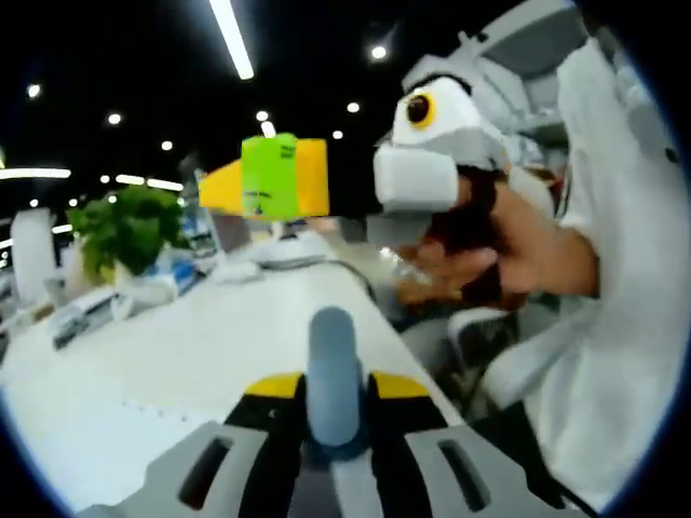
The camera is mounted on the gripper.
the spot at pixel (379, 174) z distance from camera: 7.5 centimetres
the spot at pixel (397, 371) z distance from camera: 14.1 centimetres
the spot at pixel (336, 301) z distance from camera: 27.9 centimetres
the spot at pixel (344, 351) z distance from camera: 9.0 centimetres
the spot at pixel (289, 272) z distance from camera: 44.6 centimetres
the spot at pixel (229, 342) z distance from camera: 20.0 centimetres
